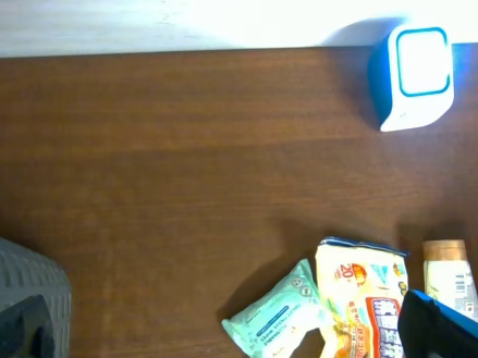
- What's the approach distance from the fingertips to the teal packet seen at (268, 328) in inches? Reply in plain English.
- Approximately 9.0 inches.
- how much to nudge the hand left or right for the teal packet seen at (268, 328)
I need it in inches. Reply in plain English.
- It comes to 1.9 inches right.
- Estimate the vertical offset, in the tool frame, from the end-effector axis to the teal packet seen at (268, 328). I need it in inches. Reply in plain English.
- Nudge it 10.1 inches down.
